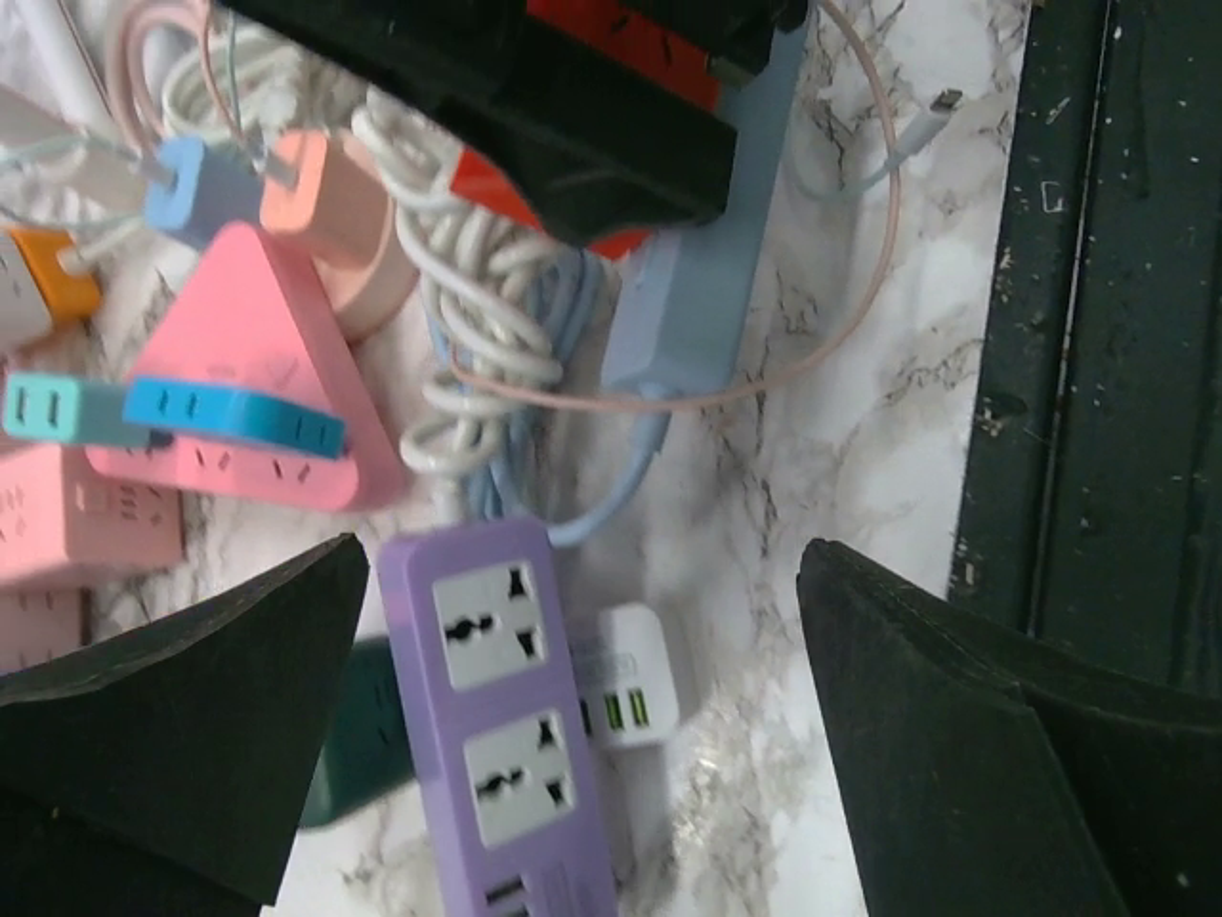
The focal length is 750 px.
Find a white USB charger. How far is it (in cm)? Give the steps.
Location: (634, 698)
Opposite edges: (609, 607), (641, 745)
Size in pixels = √((641 − 609)² + (745 − 607)²) = 142 px
Actual size ≈ 5.0 cm
Depth = focal length × actual size / size in pixels = 750 × 5.0 / 142 = 26.4 cm
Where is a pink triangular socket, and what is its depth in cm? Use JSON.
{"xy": [239, 363], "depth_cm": 31.3}
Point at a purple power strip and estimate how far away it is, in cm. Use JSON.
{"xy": [501, 746], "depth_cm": 22.1}
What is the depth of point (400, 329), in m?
0.36
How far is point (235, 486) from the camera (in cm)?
31.3
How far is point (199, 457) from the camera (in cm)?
32.0
